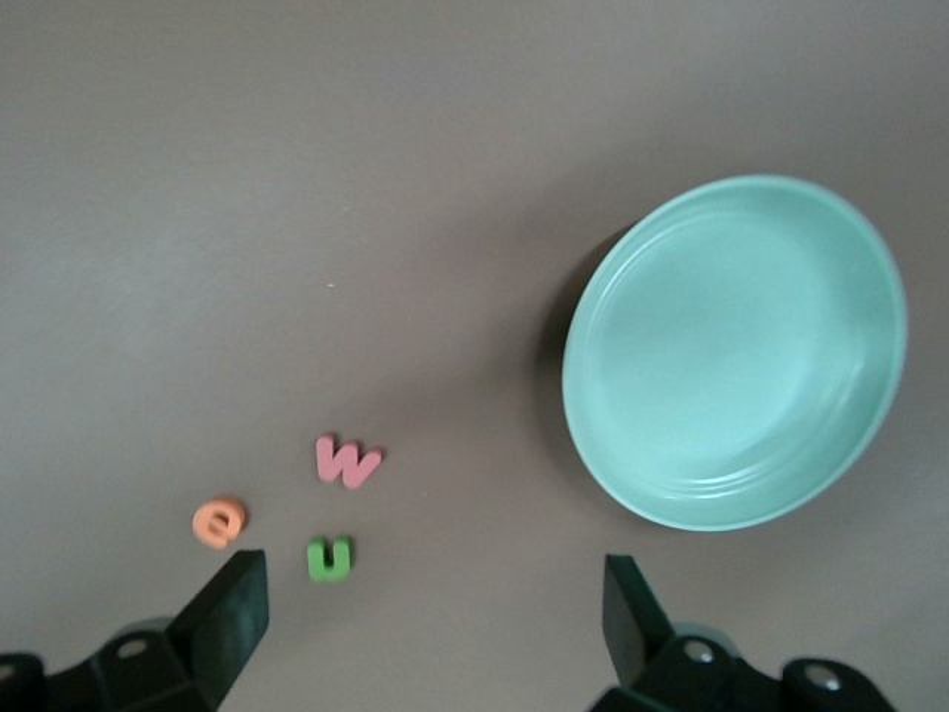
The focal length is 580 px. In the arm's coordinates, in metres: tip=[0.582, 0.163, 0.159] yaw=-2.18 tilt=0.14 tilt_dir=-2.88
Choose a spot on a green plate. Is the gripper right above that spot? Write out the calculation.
Green plate: pixel (734, 352)
Spot straight below the gripper: (425, 406)
Offset right in the image ≈ 0.180 m
Offset up in the image ≈ 0.025 m
Image right, in the arm's axes = (cos(yaw), sin(yaw)) = (cos(-2.18), sin(-2.18)) = (-0.572, -0.820)
Image up, in the arm's axes = (-sin(yaw), cos(yaw)) = (0.820, -0.572)
Move = offset right × image right + offset up × image up = 0.180 × (-0.572, -0.820) + 0.025 × (0.820, -0.572) = (-0.082, -0.162) m
New position = tip + move = (0.582, 0.163) + (-0.082, -0.162) = (0.500, 0.001) m
Length of the move = √((-0.082)² + (-0.162)²) = 0.182 m
Lined up (within 0.02 m)? 0.182 ≥ 0.02, so no
